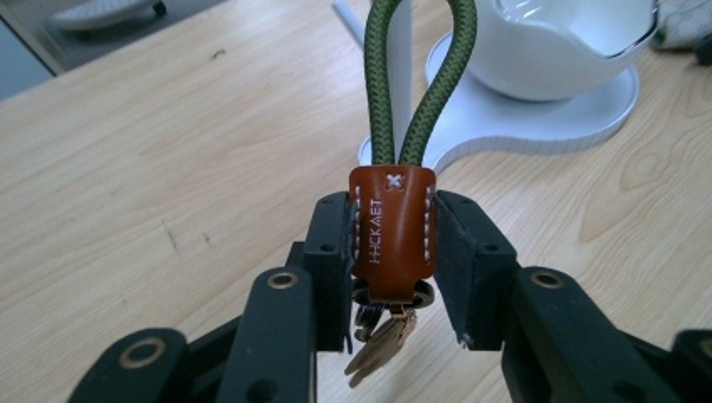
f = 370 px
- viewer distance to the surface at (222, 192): 0.275 m.
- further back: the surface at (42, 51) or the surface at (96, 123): The surface at (42, 51).
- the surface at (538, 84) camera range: 0.244 m.
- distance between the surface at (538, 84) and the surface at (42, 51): 1.430 m.
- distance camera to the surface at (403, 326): 0.100 m.
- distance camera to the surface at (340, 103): 0.321 m.
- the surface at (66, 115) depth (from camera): 0.347 m.
